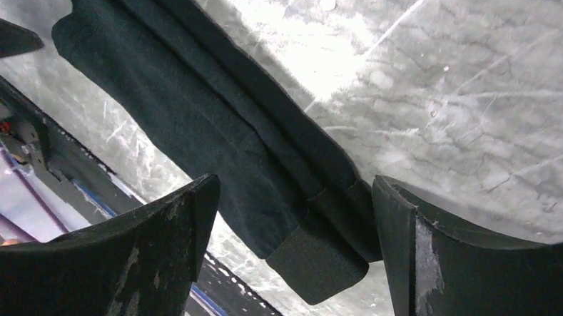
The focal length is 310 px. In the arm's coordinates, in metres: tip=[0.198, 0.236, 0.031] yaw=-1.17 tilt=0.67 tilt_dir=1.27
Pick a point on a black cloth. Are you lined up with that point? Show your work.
Black cloth: pixel (167, 68)
Spot straight below the gripper: (311, 168)
Offset right in the picture ≈ -0.091 m
Offset up in the picture ≈ 0.044 m
Picture right, in the arm's axes = (cos(yaw), sin(yaw)) = (cos(-1.17), sin(-1.17)) = (0.390, -0.921)
Picture up, in the arm's axes = (-sin(yaw), cos(yaw)) = (0.921, 0.390)
Move = offset right × picture right + offset up × picture up = -0.091 × (0.390, -0.921) + 0.044 × (0.921, 0.390) = (0.005, 0.101) m
Target = tip + move = (0.198, 0.236) + (0.005, 0.101) = (0.203, 0.337) m
Distance to move = √(0.005² + 0.101²) = 0.101 m
Lined up (within 0.02 m)? 0.101 ≥ 0.02, so no
